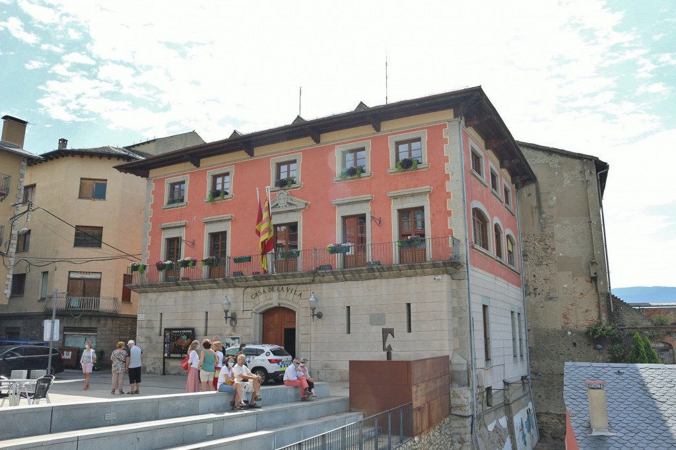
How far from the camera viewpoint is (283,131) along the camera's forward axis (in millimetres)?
23750

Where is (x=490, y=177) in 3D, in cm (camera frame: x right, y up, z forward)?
(700, 219, 2545)

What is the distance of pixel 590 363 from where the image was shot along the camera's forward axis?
13.7m

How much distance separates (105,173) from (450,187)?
2348cm

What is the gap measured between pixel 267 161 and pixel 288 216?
289 cm

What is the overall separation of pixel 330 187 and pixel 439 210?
482 cm

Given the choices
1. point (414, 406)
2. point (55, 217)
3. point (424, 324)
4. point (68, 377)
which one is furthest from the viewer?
point (55, 217)

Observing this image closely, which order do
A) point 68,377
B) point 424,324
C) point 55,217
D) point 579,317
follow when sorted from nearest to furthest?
point 424,324 < point 68,377 < point 579,317 < point 55,217

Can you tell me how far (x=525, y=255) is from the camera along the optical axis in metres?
30.5

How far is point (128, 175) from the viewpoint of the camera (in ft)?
115

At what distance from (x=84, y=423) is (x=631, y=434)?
33.8ft

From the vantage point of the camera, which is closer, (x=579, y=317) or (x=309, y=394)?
(x=309, y=394)

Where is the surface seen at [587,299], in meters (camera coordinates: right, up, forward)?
(12.83, -3.82, 28.59)

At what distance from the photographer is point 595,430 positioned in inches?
431

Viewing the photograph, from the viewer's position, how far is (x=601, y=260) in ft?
93.9

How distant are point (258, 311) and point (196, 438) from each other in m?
12.6

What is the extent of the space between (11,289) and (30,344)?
582 inches

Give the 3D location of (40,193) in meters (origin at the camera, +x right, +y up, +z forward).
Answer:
(-18.89, 1.99, 35.28)

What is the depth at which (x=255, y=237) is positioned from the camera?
2441cm

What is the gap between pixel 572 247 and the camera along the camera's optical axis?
96.5 ft

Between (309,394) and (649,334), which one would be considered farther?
(649,334)

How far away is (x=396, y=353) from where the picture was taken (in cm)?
1995

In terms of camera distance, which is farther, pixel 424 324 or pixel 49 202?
pixel 49 202
